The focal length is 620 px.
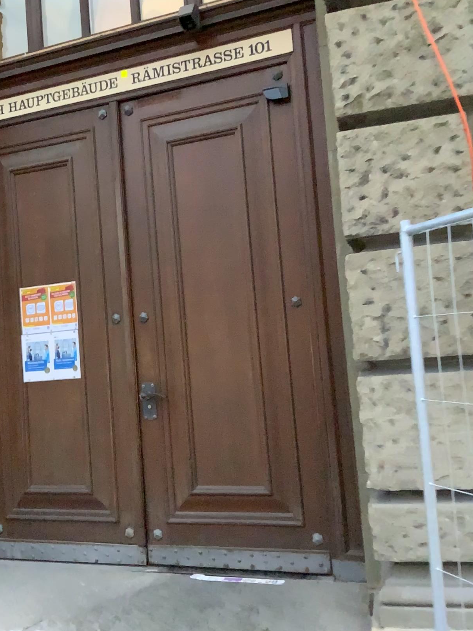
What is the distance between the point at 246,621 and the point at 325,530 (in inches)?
27.2

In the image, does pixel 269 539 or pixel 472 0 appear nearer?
pixel 472 0

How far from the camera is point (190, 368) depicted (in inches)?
143

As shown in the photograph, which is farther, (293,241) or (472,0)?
(293,241)

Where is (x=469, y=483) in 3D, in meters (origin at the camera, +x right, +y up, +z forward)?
(0.88, -0.64, 2.41)

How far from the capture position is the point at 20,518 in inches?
156

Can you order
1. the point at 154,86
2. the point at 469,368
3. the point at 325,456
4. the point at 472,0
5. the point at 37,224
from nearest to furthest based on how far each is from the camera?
the point at 469,368 < the point at 472,0 < the point at 325,456 < the point at 154,86 < the point at 37,224

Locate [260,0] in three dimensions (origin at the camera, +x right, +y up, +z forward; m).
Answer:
(0.14, 1.74, 3.41)

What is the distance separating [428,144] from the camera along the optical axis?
246cm

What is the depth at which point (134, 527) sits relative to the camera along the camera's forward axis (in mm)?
3725

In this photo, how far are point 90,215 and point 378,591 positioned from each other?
2.62m

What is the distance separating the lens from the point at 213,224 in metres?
3.58

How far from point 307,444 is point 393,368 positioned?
105 cm

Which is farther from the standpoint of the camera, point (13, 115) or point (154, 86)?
point (13, 115)

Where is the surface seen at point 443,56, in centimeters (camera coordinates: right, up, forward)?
(82, 103, 247)

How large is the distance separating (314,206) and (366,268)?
3.12 ft

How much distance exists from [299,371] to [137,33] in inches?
87.0

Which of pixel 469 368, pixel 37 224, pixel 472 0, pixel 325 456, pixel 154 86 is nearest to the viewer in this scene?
pixel 469 368

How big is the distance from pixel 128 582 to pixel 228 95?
2.77 meters

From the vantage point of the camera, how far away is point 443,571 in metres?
2.43

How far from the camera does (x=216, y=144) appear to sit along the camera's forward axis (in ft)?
11.8

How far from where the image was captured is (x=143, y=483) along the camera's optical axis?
3.72 m

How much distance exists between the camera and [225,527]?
3.55 metres
